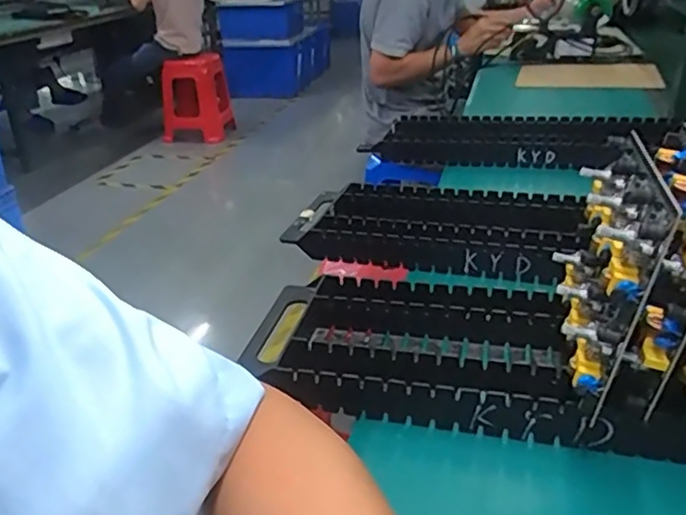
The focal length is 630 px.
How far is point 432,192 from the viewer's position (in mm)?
702

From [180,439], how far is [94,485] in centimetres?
4.4

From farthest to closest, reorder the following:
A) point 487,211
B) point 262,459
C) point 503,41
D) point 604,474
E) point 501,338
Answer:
1. point 503,41
2. point 487,211
3. point 501,338
4. point 604,474
5. point 262,459

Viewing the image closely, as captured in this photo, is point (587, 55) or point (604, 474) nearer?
point (604, 474)

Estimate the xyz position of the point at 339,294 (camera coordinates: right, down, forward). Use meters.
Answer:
(-0.004, 0.030, 0.512)

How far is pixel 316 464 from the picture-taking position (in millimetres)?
303

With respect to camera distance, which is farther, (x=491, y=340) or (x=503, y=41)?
(x=503, y=41)

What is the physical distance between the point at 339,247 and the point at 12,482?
42.1 centimetres

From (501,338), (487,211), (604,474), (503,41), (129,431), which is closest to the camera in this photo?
(129,431)

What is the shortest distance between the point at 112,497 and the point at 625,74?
1.29 meters

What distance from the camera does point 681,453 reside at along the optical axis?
377mm

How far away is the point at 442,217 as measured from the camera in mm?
638

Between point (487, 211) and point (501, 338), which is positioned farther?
point (487, 211)

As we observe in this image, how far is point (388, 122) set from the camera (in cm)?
176.7

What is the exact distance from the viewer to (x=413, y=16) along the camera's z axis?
64.35 inches

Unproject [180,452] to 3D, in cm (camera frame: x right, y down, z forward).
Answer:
(-7.6, 9.1, 28.9)

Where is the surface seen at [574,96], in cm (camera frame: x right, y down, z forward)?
(43.1, -30.2, 121.4)

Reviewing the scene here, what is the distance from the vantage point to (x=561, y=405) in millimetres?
386

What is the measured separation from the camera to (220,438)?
0.30 meters

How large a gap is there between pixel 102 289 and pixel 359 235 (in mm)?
344

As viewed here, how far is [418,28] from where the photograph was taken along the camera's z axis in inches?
63.91

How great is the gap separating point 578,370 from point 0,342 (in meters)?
0.31

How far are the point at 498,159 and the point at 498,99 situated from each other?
53.4cm
